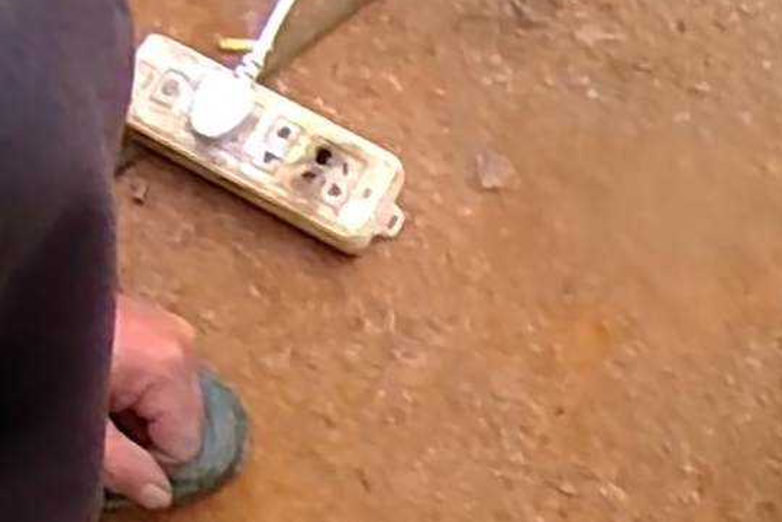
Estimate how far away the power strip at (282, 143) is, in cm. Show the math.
Opposite edges: (134, 78), (403, 222)
True size: about 17.9 cm
Size in the image = sqrt((403 - 134)^2 + (222 - 78)^2) = 305 px
Focal length: about 1150 px
Depth = focal length * true size / size in the image = 1150 * 17.9 / 305 = 67.5 cm
